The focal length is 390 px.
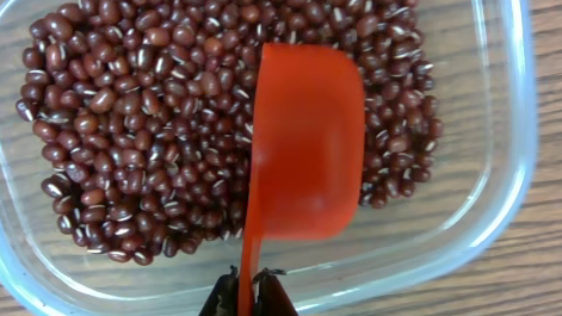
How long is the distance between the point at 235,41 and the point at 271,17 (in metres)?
0.014

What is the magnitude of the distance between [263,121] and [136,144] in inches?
1.86

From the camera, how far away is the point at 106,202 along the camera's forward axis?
0.126m

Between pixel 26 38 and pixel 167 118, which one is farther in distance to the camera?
pixel 26 38

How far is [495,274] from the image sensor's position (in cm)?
20.0

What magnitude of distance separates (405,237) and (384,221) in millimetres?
14

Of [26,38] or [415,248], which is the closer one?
[26,38]

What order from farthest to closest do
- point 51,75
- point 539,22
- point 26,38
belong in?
1. point 539,22
2. point 26,38
3. point 51,75

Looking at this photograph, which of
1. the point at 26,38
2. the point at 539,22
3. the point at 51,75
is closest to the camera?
the point at 51,75

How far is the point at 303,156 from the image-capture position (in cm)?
10.0

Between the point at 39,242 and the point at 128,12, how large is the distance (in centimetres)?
12.2

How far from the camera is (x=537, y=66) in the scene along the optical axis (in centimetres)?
18.3

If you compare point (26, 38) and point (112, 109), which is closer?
point (112, 109)

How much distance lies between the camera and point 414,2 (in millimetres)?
133

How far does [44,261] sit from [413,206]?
0.178m

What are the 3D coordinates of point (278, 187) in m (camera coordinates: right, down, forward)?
(-0.001, 0.008, 0.101)

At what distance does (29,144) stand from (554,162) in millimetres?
245

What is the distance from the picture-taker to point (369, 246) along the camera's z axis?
0.628 ft

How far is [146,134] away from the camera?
12.2 centimetres

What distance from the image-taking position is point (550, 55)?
183mm

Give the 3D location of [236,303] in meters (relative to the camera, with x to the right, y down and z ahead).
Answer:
(-0.009, 0.029, 0.076)

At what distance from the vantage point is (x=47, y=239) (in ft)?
0.577

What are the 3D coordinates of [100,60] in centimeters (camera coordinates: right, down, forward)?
(-5.6, -3.1, 11.7)
